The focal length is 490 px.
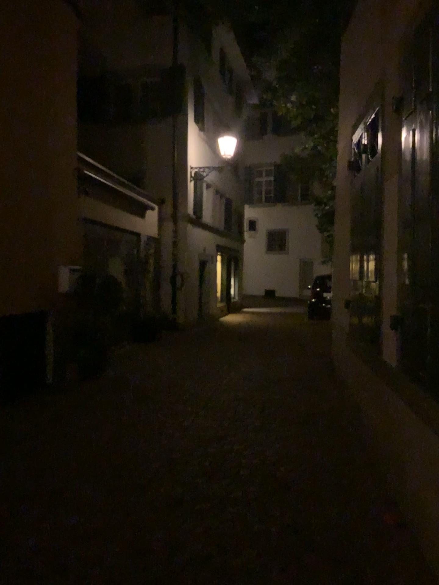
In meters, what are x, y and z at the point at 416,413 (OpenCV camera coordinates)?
(1.24, 0.80, 3.08)

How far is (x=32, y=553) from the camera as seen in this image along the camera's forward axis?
2664 mm

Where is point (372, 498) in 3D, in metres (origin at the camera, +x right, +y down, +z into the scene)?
(1.03, 1.42, 3.29)

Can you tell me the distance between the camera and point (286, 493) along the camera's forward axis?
11.1 ft

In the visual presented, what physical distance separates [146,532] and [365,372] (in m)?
2.42

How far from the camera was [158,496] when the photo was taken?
335 cm

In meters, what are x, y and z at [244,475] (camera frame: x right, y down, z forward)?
(0.20, 1.42, 3.68)

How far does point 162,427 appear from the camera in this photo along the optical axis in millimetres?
4754

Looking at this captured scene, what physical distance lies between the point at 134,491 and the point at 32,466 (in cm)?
90

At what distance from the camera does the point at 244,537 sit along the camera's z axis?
2.85 meters

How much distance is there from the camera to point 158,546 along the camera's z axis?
2768 mm

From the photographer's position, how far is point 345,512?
10.2 feet

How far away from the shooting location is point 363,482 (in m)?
3.53

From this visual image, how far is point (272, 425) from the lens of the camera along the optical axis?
15.9ft
